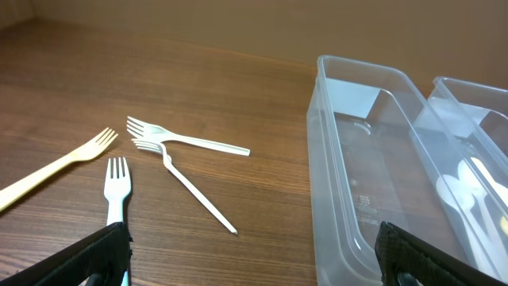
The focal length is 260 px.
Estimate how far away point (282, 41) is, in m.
0.57
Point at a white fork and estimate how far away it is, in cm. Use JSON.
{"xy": [117, 183], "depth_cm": 27.3}
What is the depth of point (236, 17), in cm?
54.4
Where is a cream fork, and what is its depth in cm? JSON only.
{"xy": [94, 147], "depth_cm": 30.8}
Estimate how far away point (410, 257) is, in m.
0.07
